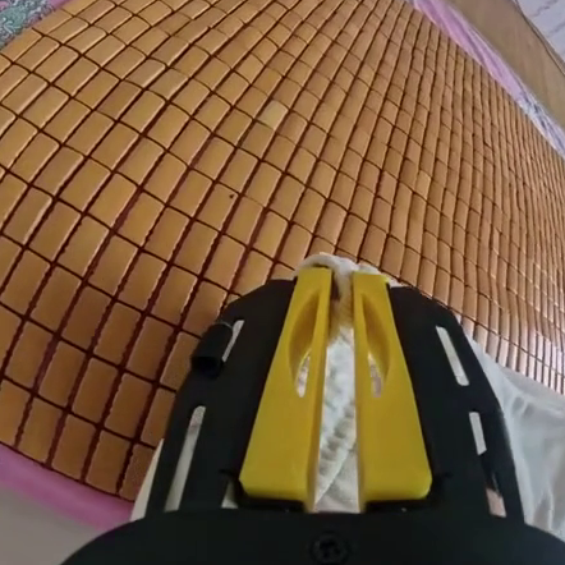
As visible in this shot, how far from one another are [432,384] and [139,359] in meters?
0.211

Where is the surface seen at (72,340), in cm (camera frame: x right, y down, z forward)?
(-14.3, 3.9, 22.3)

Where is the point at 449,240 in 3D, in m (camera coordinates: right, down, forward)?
(0.203, -0.050, 0.405)

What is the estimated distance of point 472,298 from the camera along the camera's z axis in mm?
392

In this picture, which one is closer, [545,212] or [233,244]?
[233,244]

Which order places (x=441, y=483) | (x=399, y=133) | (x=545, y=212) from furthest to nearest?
(x=545, y=212) > (x=399, y=133) > (x=441, y=483)

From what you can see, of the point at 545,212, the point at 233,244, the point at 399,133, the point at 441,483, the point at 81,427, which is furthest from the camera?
the point at 545,212

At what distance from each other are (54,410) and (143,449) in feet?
0.212

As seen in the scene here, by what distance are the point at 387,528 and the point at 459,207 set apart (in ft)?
1.527

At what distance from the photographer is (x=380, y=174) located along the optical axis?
382mm

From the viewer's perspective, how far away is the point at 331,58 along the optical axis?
1.312 ft

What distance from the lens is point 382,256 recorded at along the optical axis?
348 millimetres

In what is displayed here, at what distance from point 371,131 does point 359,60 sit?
4.87 inches

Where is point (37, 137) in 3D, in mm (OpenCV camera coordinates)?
(-197, -108, 237)

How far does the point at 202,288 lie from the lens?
26.8 centimetres

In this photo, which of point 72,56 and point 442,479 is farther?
point 72,56

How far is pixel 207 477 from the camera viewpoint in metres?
0.065

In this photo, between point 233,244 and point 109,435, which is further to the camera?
point 233,244

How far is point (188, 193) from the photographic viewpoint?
0.929ft

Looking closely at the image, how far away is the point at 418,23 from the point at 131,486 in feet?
2.630

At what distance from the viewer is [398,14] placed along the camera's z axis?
0.526m

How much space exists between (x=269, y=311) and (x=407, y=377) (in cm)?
4.2

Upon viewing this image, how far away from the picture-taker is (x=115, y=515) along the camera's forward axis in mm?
208
